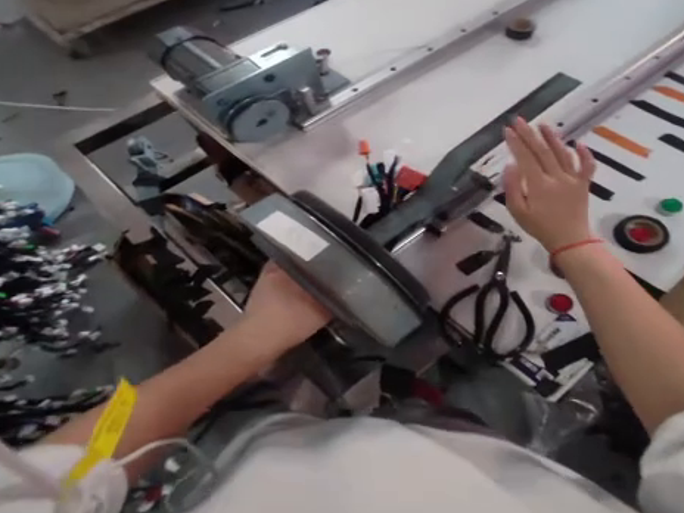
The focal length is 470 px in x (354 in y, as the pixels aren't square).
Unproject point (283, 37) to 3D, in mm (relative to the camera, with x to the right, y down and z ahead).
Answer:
(-104, -501, 740)

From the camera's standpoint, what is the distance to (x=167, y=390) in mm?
384

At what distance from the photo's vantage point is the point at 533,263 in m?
0.557

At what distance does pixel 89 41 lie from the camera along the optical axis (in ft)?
7.410

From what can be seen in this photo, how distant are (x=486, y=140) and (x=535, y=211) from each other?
104mm

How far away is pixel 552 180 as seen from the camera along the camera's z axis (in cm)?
42.1

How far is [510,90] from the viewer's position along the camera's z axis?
0.648 meters

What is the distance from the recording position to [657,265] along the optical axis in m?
0.529

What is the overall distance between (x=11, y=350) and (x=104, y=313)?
31.9 centimetres

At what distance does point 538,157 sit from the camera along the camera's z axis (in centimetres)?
41.6

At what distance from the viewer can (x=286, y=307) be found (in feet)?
1.549

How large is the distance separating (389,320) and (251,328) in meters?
0.122

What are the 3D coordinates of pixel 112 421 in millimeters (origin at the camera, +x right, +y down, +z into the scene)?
(-80, 73, 197)

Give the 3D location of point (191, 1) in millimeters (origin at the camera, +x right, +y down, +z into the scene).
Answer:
(-780, -1711, 2167)

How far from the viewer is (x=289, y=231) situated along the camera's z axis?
0.404 meters
